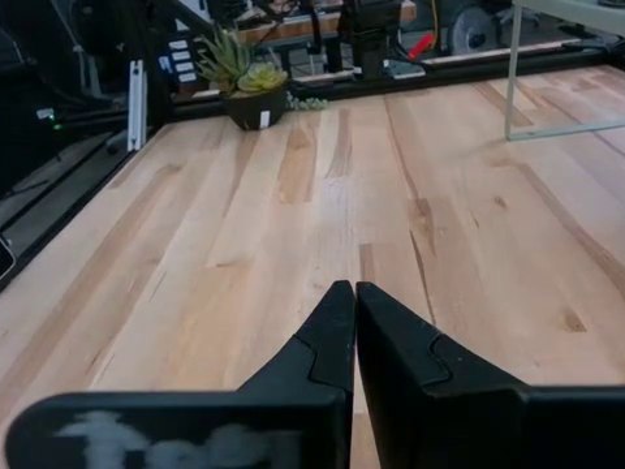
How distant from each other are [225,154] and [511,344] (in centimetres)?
44.0

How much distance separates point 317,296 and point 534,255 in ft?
0.532

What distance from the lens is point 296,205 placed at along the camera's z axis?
425mm

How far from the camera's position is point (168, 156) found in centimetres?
59.8

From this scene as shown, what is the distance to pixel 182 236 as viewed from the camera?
40.7cm

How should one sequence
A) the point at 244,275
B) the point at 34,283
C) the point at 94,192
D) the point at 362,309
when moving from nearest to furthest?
the point at 362,309 < the point at 244,275 < the point at 34,283 < the point at 94,192

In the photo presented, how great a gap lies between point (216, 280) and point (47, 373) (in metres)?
0.128

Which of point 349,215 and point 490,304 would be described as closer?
point 490,304

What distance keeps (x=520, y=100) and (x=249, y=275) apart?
0.462 meters

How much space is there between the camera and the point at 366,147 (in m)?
0.518

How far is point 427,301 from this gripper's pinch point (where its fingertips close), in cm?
19.0

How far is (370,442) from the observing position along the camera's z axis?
212mm

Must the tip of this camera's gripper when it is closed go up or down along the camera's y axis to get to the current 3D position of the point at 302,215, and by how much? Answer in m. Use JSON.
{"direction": "up", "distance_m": 0.036}

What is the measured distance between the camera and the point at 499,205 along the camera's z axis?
36.9cm

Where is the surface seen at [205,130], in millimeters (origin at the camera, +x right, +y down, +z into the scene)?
(-170, -164, 671)

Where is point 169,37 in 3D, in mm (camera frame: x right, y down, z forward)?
(-230, -318, 682)

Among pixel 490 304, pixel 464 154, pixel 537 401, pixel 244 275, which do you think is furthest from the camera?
pixel 464 154

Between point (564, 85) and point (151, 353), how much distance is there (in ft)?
2.084

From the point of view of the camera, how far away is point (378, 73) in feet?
2.262

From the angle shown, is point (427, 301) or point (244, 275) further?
point (244, 275)

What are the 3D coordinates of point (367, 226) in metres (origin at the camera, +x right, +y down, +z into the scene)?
(0.049, -0.008, 0.373)

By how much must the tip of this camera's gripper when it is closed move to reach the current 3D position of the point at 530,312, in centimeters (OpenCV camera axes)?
(12.5, 3.1, 15.4)

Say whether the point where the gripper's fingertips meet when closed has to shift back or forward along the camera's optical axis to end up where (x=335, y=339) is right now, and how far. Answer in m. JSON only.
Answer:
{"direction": "back", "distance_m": 0.035}

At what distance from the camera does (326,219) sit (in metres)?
0.392

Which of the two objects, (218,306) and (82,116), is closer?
(218,306)

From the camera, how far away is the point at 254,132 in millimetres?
628

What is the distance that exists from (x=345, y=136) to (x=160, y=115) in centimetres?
34.8
